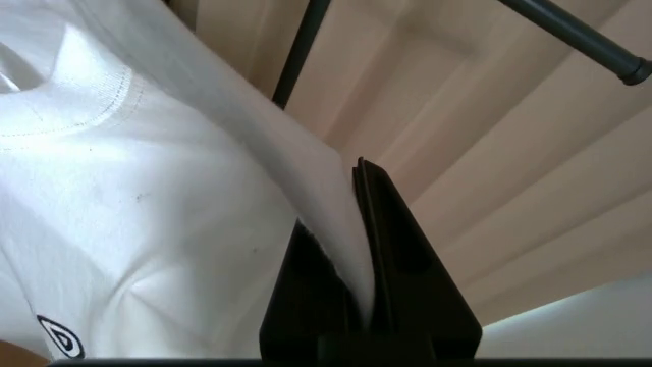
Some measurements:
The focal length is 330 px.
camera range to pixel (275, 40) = 24.2 in
